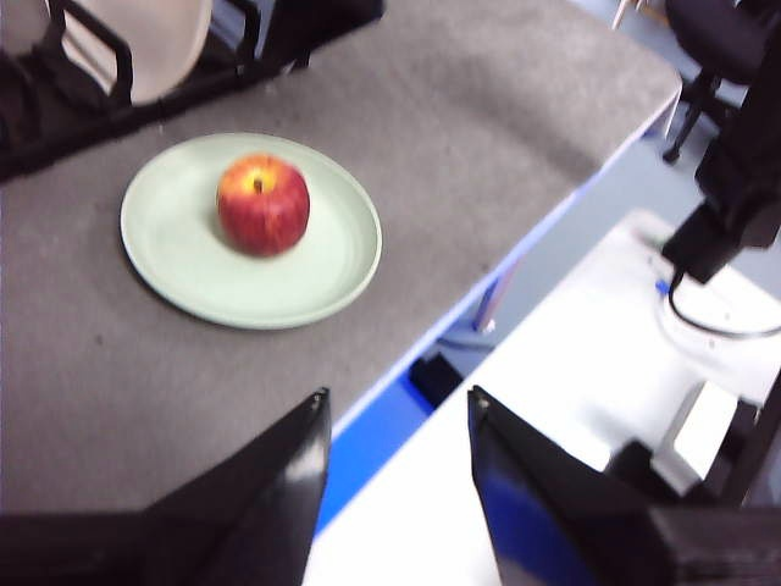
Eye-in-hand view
Could you work out the 3D offset from the gripper's fingertips to the apple? Three numbers please, in millimetres, along the camera axes: x right, y forward, z up. -101, 275, 103
